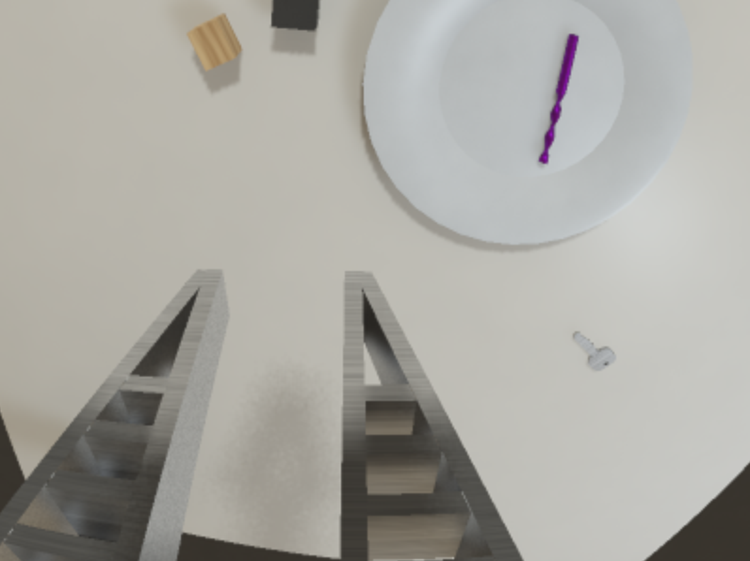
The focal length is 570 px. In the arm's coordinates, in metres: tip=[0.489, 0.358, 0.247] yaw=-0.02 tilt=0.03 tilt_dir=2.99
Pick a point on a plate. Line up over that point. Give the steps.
Plate: at (500, 78)
Where the gripper would land: (341, 14)
Offset right in the image ≈ 0.088 m
Offset up in the image ≈ -0.032 m
Image right, in the arm's axes = (cos(yaw), sin(yaw)) = (cos(-0.02), sin(-0.02)) = (1.000, -0.020)
Image up, in the arm's axes = (-sin(yaw), cos(yaw)) = (0.020, 1.000)
Move = offset right × image right + offset up × image up = 0.088 × (1.000, -0.020) + (-0.032) × (0.020, 1.000) = (0.087, -0.034) m
Goal = tip + move = (0.489, 0.358) + (0.087, -0.034) = (0.576, 0.324) m
Length of the move = √(0.087² + (-0.034)²) = 0.093 m
Lined up to begin with (within 0.02 m)? 0.093 ≥ 0.02, so no
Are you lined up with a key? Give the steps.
Key: at (596, 356)
Where the gripper would land: (341, 14)
Offset right in the image ≈ 0.199 m
Offset up in the image ≈ -0.247 m
Image right, in the arm's axes = (cos(yaw), sin(yaw)) = (cos(-0.02), sin(-0.02)) = (1.000, -0.020)
Image up, in the arm's axes = (-sin(yaw), cos(yaw)) = (0.020, 1.000)
Move = offset right × image right + offset up × image up = 0.199 × (1.000, -0.020) + (-0.247) × (0.020, 1.000) = (0.194, -0.251) m
Goal = tip + move = (0.489, 0.358) + (0.194, -0.251) = (0.683, 0.107) m
Length of the move = √(0.194² + (-0.251)²) = 0.317 m
Lined up (within 0.02 m)? 0.317 ≥ 0.02, so no
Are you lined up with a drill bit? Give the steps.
Drill bit: at (560, 93)
Where the gripper would land: (341, 14)
Offset right in the image ≈ 0.122 m
Offset up in the image ≈ -0.038 m
Image right, in the arm's axes = (cos(yaw), sin(yaw)) = (cos(-0.02), sin(-0.02)) = (1.000, -0.020)
Image up, in the arm's axes = (-sin(yaw), cos(yaw)) = (0.020, 1.000)
Move = offset right × image right + offset up × image up = 0.122 × (1.000, -0.020) + (-0.038) × (0.020, 1.000) = (0.121, -0.040) m
Goal = tip + move = (0.489, 0.358) + (0.121, -0.040) = (0.610, 0.318) m
Length of the move = √(0.121² + (-0.040)²) = 0.127 m
Lined up (within 0.02 m)? 0.127 ≥ 0.02, so no
